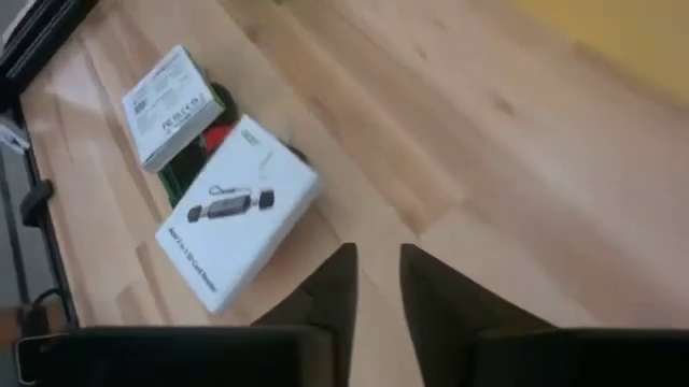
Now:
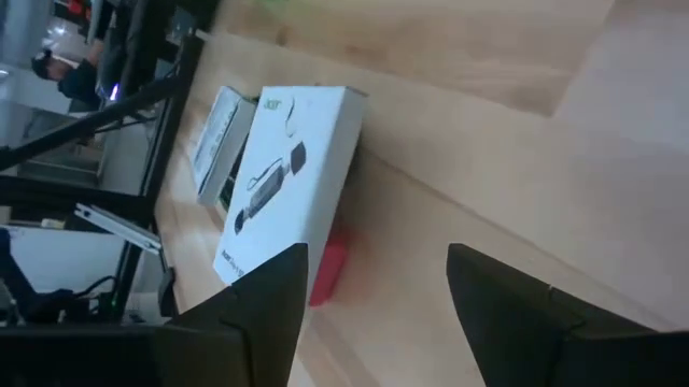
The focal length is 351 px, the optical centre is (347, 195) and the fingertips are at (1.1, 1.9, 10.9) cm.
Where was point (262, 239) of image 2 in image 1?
[217, 240]
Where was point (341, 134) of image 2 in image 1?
[303, 202]
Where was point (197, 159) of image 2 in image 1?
[137, 112]
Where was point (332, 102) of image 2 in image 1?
[304, 178]
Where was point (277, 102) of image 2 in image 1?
[255, 141]
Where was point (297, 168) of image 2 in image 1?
[264, 207]
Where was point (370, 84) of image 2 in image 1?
[325, 148]
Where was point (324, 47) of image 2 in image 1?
[294, 80]
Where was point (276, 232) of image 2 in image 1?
[232, 242]
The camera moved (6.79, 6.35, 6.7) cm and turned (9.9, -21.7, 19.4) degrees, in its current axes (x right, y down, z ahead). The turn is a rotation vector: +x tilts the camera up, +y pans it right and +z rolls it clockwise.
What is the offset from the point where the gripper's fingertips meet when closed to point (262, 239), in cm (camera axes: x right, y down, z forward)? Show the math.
Same point in image 1: (217, 240)
Lens distortion: small
Corrected for the turn = (217, 240) rotated by (-9.9, 21.7, -19.4) degrees = (383, 318)
Shift in x = 383 - 262 = 121 px
Pixels from centre = 383 - 347 = 36 px
Depth = (focal length * move right - pixels from centre * move ahead) / shift = (351 * 6.79 - 36 * 6.7) / 121 = (2383.29 - 241.2) / 121 = 2142.09 / 121 = 17.7 cm
Right of the camera = (x - centre x) * depth / focal length = (262 - 347) * 17.7 / 351 = -4.3 cm
Down from the camera = (y - centre y) * depth / focal length = (239 - 195) * 17.7 / 351 = 2.2 cm
From the fingertips = (right, down, depth) - fingertips = (-4.3, 2.2, 17.7) - (1.1, 1.9, 10.9) = (-5.4, 0.3, 6.8) cm
Between the fingers? no
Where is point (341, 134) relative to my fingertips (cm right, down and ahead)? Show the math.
Same point in image 1: (303, 202)
Lens distortion: small
Corrected for the turn = (303, 202) rotated by (-9.9, 21.7, -19.4) degrees = (452, 256)
Shift in y = 256 - 134 = 122 px
Pixels from centre = 256 - 195 = 61 px
Depth = (focal length * move down - pixels from centre * move ahead) / shift = (351 * 6.35 - 61 * 6.7) / 122 = (2228.85 - 408.7) / 122 = 1820.15 / 122 = 14.9 cm
Right of the camera = (x - centre x) * depth / focal length = (341 - 347) * 14.9 / 351 = -0.3 cm
Down from the camera = (y - centre y) * depth / focal length = (134 - 195) * 14.9 / 351 = -2.6 cm
From the fingertips = (right, down, depth) - fingertips = (-0.3, -2.6, 14.9) - (1.1, 1.9, 10.9) = (-1.4, -4.5, 4.0) cm
Between the fingers? no
